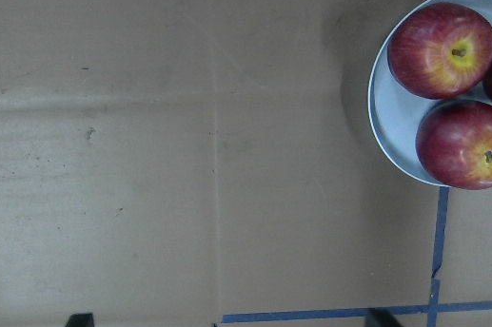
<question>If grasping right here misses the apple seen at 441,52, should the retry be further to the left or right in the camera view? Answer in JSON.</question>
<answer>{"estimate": "right"}</answer>
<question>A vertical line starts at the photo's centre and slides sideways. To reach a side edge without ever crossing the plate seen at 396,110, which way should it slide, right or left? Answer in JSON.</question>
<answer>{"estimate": "left"}</answer>
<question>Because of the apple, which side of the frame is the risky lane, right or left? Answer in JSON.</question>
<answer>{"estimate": "right"}</answer>
